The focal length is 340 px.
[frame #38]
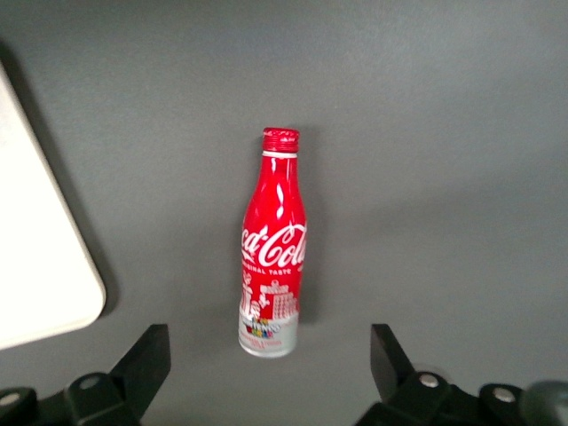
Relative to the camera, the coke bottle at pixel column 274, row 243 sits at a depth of 25.4 centimetres.
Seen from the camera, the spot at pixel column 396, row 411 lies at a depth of 7.6 centimetres.
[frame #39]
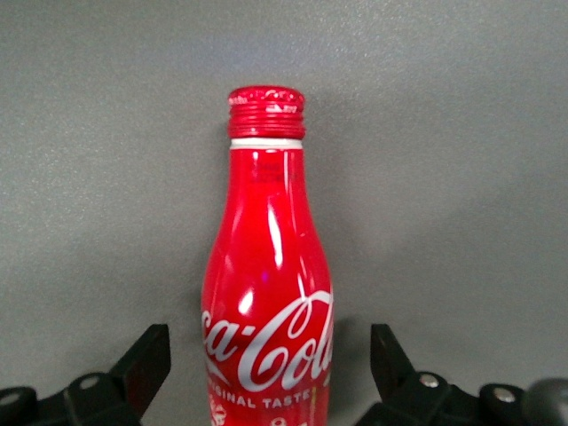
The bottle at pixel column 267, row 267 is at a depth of 11.1 centimetres.
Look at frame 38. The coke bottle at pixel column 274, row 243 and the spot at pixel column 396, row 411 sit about 18.2 centimetres from each other.
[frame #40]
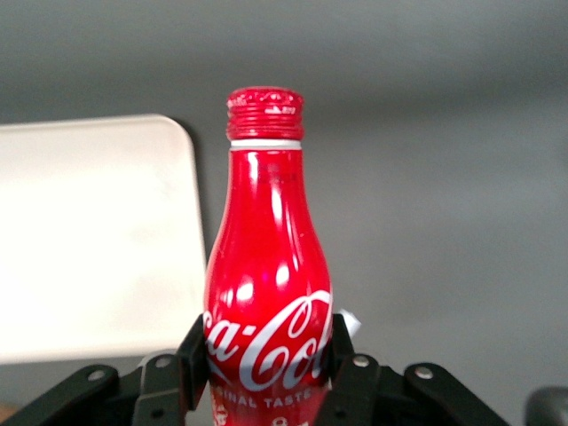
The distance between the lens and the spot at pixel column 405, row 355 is 41.4 centimetres.
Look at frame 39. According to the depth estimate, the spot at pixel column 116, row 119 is 14.5 centimetres from the camera.
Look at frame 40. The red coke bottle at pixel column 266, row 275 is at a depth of 11.2 centimetres.
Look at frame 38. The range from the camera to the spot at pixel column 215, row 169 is 29.1 centimetres.
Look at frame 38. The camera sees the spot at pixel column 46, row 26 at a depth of 26.2 centimetres.
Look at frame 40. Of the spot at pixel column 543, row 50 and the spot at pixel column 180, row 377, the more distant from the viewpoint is the spot at pixel column 543, row 50.
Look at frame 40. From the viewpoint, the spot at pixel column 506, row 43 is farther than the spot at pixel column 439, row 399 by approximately 26.8 centimetres.
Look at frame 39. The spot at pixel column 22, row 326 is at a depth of 15.7 centimetres.
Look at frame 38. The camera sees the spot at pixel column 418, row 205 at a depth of 30.0 centimetres.
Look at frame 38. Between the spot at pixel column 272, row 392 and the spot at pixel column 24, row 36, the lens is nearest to the spot at pixel column 24, row 36.
